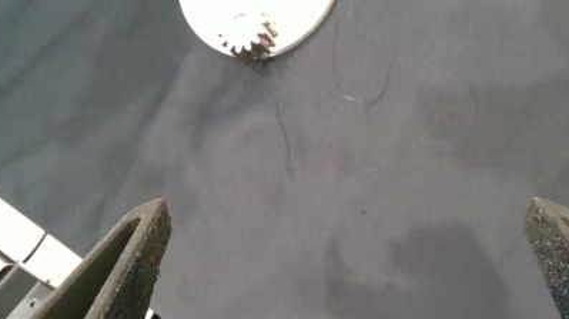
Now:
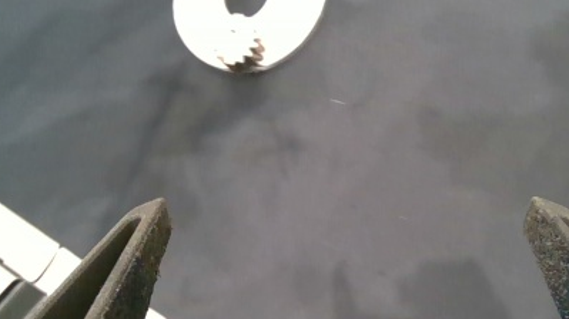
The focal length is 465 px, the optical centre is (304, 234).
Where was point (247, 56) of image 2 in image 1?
[254, 42]
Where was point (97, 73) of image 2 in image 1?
[90, 51]
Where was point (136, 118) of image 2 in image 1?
[132, 103]
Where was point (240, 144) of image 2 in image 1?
[243, 137]
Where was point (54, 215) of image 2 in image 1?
[46, 203]
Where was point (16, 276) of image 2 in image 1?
[8, 262]
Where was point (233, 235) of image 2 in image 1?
[234, 234]
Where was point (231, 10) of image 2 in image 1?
out of view
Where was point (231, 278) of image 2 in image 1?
[231, 279]
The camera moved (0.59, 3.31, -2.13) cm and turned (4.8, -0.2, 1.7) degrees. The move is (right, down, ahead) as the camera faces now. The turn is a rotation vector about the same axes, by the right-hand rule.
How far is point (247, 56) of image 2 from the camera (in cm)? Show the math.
In image 1: (254, 42)
Lens distortion: small
With the camera's turn undone = (254, 42) rotated by (-4.8, 0.2, -1.7) degrees = (252, 88)
Disparity in y = 88 - 56 = 32 px
Pixels from centre = 88 - 234 = -146 px
Depth = (focal length · move down - pixels from centre · move ahead) / disparity = (465 · 3.31 - (-146) · (-2.13)) / 32 = (1539.15 - 310.98) / 32 = 1228.17 / 32 = 38.4 cm
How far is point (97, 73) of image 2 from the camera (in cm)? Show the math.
In image 1: (90, 51)
Lens distortion: small
With the camera's turn undone = (90, 51) rotated by (-4.8, 0.2, -1.7) degrees = (93, 101)
Disparity in y = 101 - 73 = 28 px
Pixels from centre = 101 - 234 = -133 px
Depth = (focal length · move down - pixels from centre · move ahead) / disparity = (465 · 3.31 - (-133) · (-2.13)) / 28 = (1539.15 - 283.29) / 28 = 1255.86 / 28 = 44.9 cm
